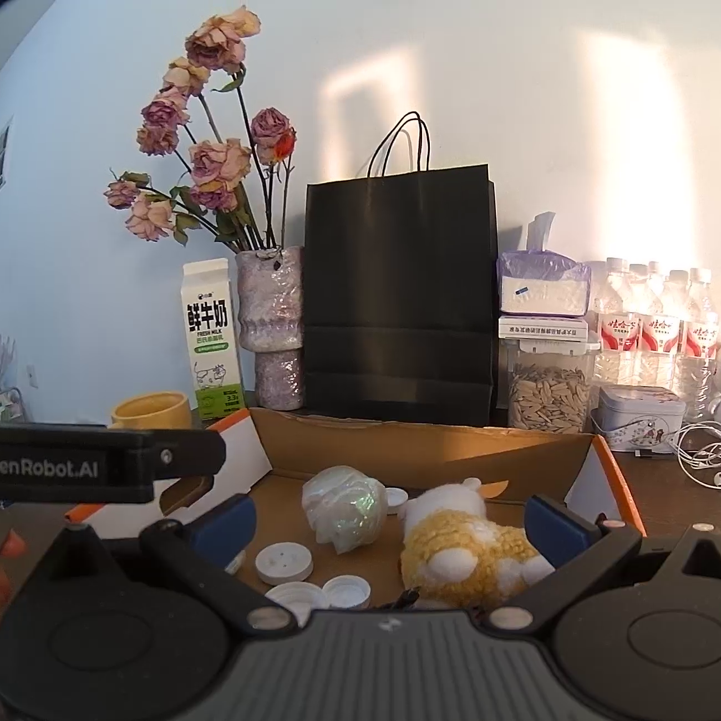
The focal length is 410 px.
To get to the iridescent plastic wad in this view, which way must the yellow-and-white plush toy slide, left or right?
left
With respect to the picture, does the open cardboard box at column 424, row 444 head down or up to reach the black paper bag at column 399, row 300?
up
Looking at the gripper camera image, is the iridescent plastic wad wider than 4 centimeters?
Yes
Relative to where the black paper bag at column 399, row 300 is in the frame, is the yellow-and-white plush toy up or down?
down
vertically in the picture, does the iridescent plastic wad go down or up to reach the black paper bag at column 399, row 300?
up
compared to the open cardboard box at column 424, row 444, is the yellow-and-white plush toy farther from or closer to the camera?
closer
